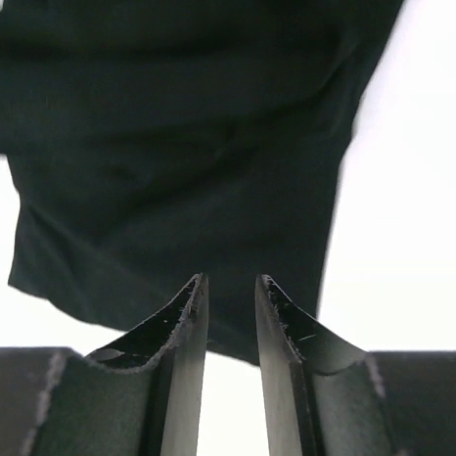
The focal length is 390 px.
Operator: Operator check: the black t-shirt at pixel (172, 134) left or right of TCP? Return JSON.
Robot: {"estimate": "left"}
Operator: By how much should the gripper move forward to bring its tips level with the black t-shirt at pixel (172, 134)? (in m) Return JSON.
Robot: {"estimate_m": 0.087}
